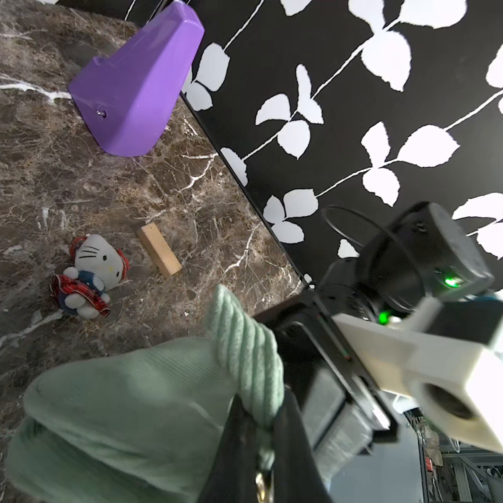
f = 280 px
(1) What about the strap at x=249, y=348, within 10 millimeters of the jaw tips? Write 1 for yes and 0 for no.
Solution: 0
